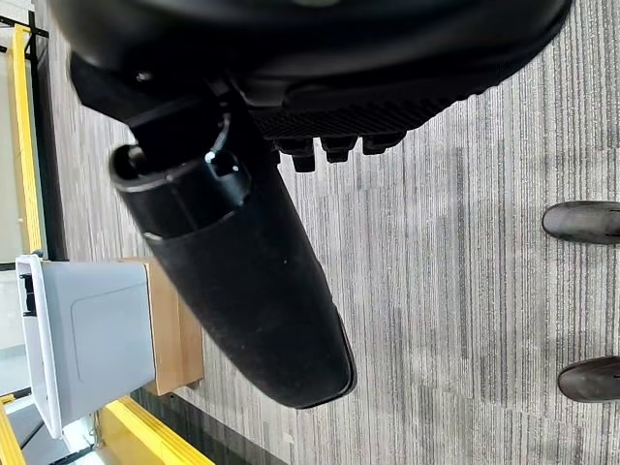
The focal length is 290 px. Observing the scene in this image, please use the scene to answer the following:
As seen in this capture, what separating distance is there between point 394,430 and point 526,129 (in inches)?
27.38

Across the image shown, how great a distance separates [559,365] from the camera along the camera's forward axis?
20.06 inches

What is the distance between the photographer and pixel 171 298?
1160 millimetres

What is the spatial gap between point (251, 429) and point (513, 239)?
3.364ft

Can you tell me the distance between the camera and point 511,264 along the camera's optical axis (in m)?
0.541

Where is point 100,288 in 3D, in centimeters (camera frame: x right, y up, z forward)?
(-67.1, -15.6, 96.3)

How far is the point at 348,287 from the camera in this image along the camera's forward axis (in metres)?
0.760

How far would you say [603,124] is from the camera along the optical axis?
456 millimetres

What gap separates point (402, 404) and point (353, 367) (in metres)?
0.698

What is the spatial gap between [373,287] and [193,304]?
2.189 feet

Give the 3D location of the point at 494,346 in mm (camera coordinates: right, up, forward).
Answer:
(361, -204, 565)

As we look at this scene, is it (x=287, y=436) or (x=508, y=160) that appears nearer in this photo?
(x=508, y=160)

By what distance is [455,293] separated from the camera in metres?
0.599

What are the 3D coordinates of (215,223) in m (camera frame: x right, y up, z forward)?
(-0.022, 0.004, 0.069)

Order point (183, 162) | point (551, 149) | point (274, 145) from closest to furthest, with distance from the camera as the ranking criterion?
point (183, 162) < point (274, 145) < point (551, 149)

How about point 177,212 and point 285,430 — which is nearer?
point 177,212

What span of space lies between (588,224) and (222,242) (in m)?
0.597

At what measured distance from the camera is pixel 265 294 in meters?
0.081

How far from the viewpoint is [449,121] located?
0.583 metres

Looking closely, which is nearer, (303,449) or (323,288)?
(323,288)

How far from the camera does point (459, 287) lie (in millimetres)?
594

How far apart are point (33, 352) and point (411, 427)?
1.338 m

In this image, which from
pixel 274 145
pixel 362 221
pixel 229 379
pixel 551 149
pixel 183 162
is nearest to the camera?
pixel 183 162
